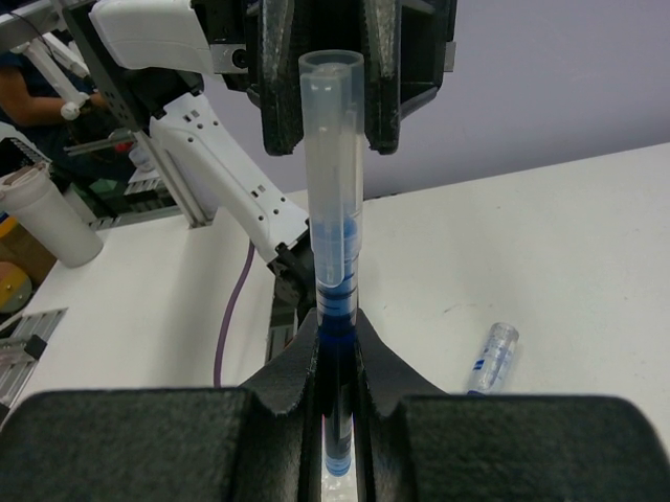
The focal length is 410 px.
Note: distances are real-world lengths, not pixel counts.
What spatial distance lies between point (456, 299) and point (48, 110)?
146.5cm

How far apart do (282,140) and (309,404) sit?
0.047m

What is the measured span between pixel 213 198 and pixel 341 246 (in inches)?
29.25

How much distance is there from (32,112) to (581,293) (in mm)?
1650

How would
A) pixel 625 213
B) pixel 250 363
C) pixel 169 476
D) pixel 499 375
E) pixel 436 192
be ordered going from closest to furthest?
pixel 169 476 → pixel 499 375 → pixel 250 363 → pixel 625 213 → pixel 436 192

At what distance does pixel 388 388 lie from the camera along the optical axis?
0.264ft

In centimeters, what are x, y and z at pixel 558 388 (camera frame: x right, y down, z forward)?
(22.8, 13.9, 43.2)

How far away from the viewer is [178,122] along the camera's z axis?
42.3 centimetres

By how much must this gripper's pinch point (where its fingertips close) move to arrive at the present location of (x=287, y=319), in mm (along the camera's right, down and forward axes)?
(-77, 69, 426)

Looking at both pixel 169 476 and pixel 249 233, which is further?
pixel 249 233

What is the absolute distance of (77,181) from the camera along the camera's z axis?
5.669 ft

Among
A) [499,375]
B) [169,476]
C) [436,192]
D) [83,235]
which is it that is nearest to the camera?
[169,476]

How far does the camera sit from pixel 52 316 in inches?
27.58

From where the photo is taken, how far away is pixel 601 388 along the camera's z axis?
1.384 feet

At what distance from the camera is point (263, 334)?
57.0cm

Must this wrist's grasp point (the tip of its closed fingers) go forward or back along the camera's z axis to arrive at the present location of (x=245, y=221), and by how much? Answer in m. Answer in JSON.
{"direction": "forward", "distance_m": 0.303}

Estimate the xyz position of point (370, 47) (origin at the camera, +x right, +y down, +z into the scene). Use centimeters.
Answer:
(0.5, -3.6, 7.1)

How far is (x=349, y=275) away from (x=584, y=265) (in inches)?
21.21

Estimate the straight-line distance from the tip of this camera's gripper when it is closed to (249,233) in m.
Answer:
0.332

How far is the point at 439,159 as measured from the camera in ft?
2.400

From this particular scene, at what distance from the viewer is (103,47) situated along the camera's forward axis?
36.5 cm

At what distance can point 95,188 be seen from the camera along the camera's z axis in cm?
175.3

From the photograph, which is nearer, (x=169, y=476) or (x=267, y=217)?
(x=169, y=476)

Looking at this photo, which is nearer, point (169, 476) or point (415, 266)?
point (169, 476)

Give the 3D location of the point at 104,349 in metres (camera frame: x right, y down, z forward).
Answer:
(-0.362, 0.140, 0.618)

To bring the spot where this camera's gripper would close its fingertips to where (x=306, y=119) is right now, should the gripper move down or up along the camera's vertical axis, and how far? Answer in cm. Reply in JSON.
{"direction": "up", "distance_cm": 4.3}

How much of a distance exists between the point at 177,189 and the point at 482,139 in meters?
0.542
